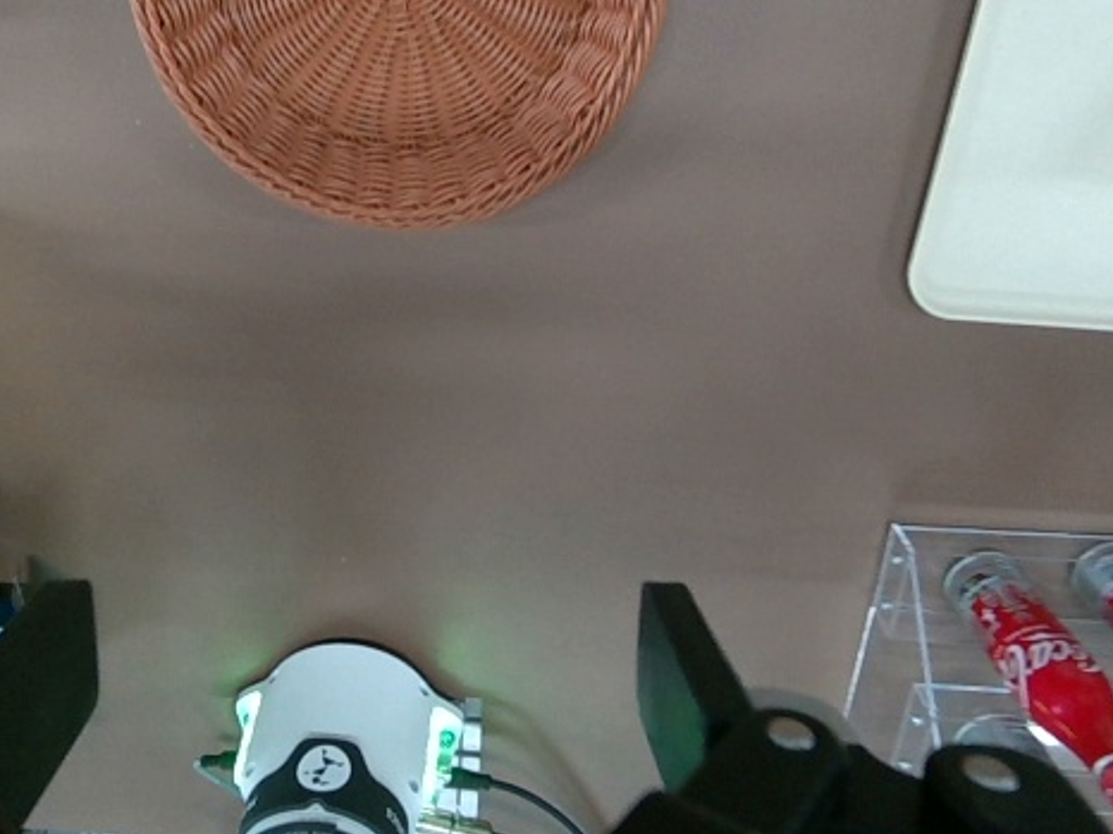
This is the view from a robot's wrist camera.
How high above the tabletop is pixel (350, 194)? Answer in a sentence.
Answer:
It's 4.4 centimetres up.
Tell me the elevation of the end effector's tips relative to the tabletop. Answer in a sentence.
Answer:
The tips are 44.2 centimetres up.
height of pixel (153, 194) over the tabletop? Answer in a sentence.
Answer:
It's 0.0 centimetres up.
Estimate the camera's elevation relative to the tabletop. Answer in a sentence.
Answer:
It's 57.1 centimetres up.
